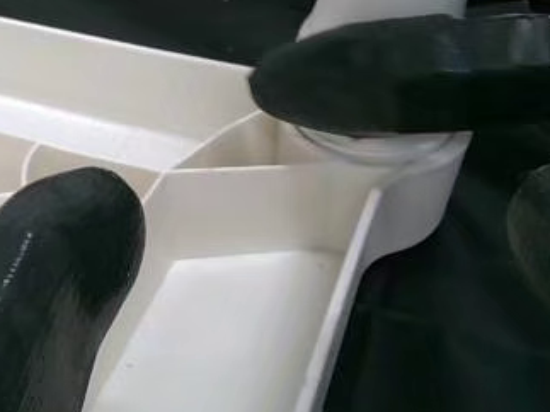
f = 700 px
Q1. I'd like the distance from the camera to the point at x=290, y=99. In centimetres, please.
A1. 16.3

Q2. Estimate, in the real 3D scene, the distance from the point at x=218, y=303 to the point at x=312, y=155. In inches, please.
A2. 1.8

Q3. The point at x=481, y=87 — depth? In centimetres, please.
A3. 14.2

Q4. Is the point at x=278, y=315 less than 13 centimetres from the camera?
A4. No

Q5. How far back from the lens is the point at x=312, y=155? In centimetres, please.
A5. 18.0

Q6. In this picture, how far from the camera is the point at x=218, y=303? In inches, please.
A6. 7.1

